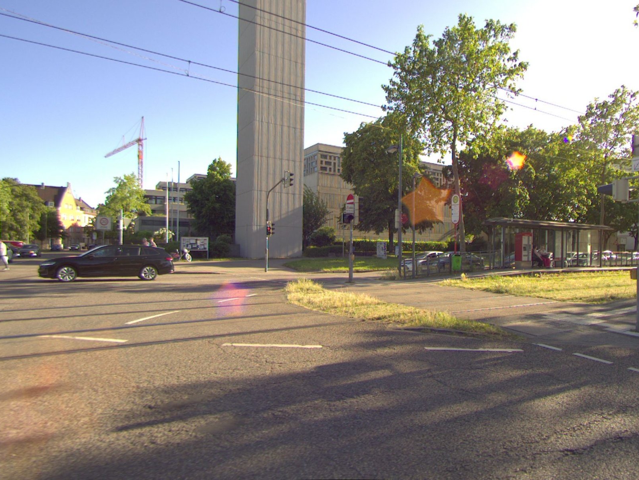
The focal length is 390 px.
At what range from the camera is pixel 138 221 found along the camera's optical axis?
6870 centimetres

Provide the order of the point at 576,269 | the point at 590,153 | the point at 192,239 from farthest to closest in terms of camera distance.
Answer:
the point at 192,239 > the point at 590,153 > the point at 576,269

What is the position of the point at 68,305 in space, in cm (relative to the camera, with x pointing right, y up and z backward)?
(-530, -133, -872)

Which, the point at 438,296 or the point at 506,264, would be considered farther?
the point at 506,264

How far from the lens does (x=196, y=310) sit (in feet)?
26.5

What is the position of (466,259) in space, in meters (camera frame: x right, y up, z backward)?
(7.53, -0.94, -19.61)

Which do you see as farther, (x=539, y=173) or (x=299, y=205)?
(x=539, y=173)

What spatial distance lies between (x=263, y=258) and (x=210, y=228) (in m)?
35.3

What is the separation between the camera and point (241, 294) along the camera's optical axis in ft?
35.0

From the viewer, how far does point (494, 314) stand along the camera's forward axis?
7052mm

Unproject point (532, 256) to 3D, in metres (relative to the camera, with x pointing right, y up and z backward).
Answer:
(12.30, -0.90, -21.90)

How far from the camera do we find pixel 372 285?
13.1 m

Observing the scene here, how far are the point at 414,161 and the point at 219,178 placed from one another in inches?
1339

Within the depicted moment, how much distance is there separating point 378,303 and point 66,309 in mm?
6365

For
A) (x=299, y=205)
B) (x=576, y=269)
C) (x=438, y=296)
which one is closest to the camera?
(x=438, y=296)

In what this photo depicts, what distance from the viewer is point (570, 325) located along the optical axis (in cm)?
676

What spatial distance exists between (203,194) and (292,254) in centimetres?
3465

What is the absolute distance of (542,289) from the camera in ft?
37.9

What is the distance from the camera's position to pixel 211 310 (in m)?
8.13

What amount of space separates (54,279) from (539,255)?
2332cm

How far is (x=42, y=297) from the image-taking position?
10.0 metres

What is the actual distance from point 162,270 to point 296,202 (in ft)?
70.1

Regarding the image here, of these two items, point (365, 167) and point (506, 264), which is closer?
point (506, 264)
